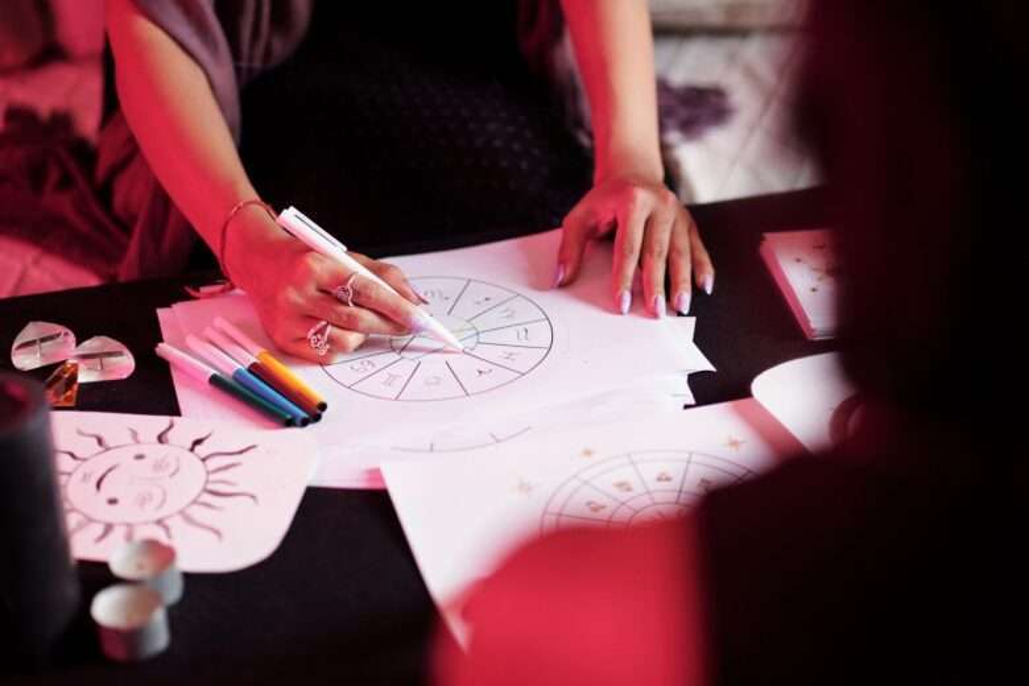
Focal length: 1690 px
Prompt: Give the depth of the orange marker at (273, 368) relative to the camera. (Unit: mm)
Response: 954 millimetres, roughly.

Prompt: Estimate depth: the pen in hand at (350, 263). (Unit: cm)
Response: It's about 100.0 centimetres away.

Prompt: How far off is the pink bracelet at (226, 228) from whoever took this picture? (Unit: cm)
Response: I'd estimate 108.4 centimetres.

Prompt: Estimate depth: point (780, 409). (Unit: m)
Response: Around 0.937 metres.

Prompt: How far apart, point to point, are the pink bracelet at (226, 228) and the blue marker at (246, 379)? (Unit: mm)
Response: ~172 millimetres

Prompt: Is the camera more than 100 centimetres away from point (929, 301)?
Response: No

